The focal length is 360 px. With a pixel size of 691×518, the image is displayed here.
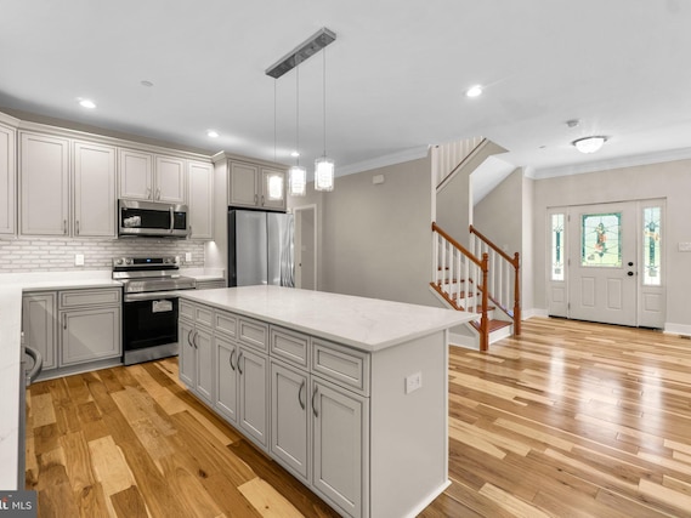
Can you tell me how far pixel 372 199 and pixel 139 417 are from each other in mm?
4130

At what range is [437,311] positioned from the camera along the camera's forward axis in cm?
217

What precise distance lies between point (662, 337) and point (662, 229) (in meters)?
1.63

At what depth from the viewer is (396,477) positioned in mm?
1648

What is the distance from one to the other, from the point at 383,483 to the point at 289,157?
190 inches

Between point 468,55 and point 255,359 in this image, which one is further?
point 468,55

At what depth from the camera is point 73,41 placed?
2.41 m

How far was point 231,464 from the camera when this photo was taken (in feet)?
6.99

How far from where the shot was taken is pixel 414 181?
5.07m

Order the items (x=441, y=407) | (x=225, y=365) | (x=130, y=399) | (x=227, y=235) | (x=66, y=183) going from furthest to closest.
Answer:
(x=227, y=235) > (x=66, y=183) > (x=130, y=399) > (x=225, y=365) > (x=441, y=407)

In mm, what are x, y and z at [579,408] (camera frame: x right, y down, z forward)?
(1879, 1198, 2897)

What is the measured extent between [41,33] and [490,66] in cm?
314

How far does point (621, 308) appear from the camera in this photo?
19.3 feet

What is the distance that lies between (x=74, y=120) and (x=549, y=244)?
23.9 feet

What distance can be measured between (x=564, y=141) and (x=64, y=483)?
235 inches

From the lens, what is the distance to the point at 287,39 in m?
2.42

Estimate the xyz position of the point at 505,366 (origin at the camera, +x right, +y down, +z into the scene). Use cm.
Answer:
(171, 115, 384)

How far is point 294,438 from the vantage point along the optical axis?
73.9 inches

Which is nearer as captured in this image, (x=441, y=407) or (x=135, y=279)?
(x=441, y=407)

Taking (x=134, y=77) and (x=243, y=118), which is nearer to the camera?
(x=134, y=77)

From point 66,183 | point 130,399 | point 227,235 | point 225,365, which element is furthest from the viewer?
point 227,235

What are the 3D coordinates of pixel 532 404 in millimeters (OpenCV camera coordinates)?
(1531, 1194, 2953)

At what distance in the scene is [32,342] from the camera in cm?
328
